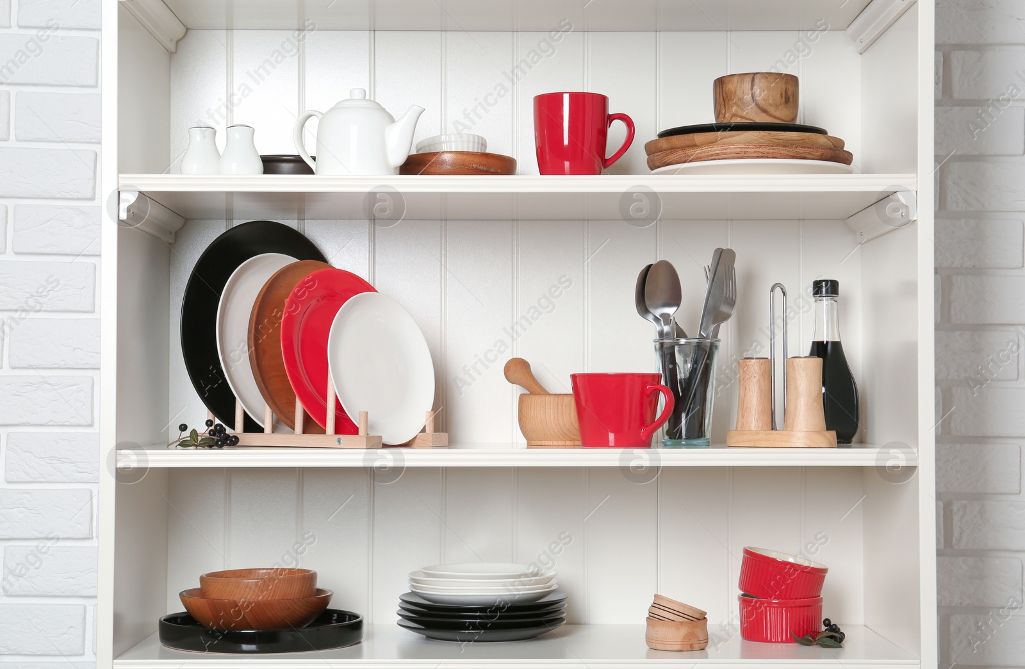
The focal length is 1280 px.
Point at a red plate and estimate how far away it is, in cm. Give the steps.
Position in the image: (314, 339)
Edges: (314, 419), (320, 271)
Size in pixels = sqrt((320 - 314)^2 + (419 - 271)^2) = 148 px
Actual size: about 19.7 cm
Depth = focal length * actual size / size in pixels = 1280 * 19.7 / 148 = 170.4 cm
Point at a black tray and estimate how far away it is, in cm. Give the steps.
Position in the image: (264, 639)
Edges: (161, 637), (362, 633)
Size in pixels = sqrt((362 - 161)^2 + (637 - 633)^2) = 201 px
Actual size: about 25.5 cm
Depth = focal length * actual size / size in pixels = 1280 * 25.5 / 201 = 162.4 cm
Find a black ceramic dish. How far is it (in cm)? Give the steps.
Position in the image: (210, 298)
Edges: (196, 391), (257, 221)
Size in pixels = sqrt((257 - 196)^2 + (391 - 221)^2) = 181 px
Actual size: about 25.2 cm
Depth = focal length * actual size / size in pixels = 1280 * 25.2 / 181 = 178.2 cm
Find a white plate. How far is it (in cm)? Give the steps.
Position in the image: (758, 166)
Edges: (651, 172), (850, 166)
Size in pixels = sqrt((850 - 651)^2 + (172 - 166)^2) = 199 px
Actual size: about 25.7 cm
Depth = focal length * actual size / size in pixels = 1280 * 25.7 / 199 = 165.3 cm
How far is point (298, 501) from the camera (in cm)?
184.0
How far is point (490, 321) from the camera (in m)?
1.86
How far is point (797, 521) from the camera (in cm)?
184.0
